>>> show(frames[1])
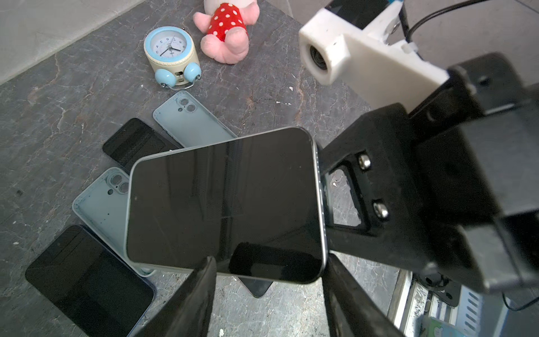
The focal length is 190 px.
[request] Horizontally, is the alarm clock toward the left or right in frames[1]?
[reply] Left.
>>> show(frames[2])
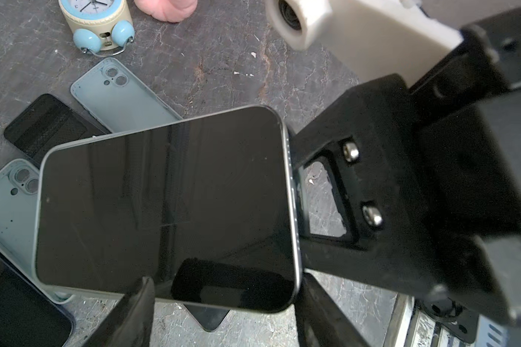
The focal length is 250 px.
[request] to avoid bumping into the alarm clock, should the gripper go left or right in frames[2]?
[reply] Right.
